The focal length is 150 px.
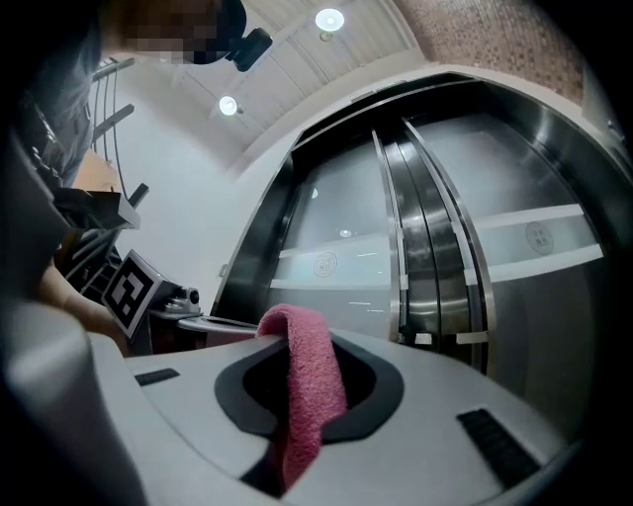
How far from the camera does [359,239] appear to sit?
64.9 centimetres

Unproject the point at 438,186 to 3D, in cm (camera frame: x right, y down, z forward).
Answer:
(52.1, -28.6, 50.2)

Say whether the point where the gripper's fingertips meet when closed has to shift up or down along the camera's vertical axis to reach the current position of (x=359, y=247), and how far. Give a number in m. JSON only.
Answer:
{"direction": "up", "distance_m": 0.078}

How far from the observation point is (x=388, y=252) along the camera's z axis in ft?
1.77

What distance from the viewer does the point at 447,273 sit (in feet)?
1.22

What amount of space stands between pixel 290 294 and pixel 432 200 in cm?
77.4

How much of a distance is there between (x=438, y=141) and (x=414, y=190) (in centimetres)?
49.0

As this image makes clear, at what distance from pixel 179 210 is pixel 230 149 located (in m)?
2.62

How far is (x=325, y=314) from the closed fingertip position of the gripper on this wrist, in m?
0.51

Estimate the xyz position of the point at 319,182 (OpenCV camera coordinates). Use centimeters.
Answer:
(3.0, -55.6, 110.6)

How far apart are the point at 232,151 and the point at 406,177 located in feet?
17.40

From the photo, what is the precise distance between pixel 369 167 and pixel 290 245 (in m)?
0.71

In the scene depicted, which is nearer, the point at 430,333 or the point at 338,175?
the point at 430,333

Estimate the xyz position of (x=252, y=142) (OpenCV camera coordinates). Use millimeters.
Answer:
(-2053, -3592, 4002)

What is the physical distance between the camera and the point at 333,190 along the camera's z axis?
0.94 m

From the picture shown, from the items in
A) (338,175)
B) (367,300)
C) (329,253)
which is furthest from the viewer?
(338,175)

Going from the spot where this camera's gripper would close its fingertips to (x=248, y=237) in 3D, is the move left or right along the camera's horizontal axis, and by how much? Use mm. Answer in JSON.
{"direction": "left", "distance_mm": 420}

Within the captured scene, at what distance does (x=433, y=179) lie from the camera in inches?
20.81

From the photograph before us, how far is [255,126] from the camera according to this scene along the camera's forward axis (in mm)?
3539

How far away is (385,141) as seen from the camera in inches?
33.71

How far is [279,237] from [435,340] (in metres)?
1.00

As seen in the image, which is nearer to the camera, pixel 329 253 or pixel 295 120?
pixel 329 253

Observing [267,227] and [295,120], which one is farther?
[295,120]

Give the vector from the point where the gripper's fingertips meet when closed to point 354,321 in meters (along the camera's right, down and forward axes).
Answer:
(0.143, 0.189, 0.389)

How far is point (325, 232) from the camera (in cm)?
79.7

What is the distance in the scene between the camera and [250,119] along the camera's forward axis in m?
3.32

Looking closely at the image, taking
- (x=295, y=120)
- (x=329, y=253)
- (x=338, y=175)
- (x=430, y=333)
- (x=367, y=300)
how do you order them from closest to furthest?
(x=430, y=333), (x=367, y=300), (x=329, y=253), (x=338, y=175), (x=295, y=120)
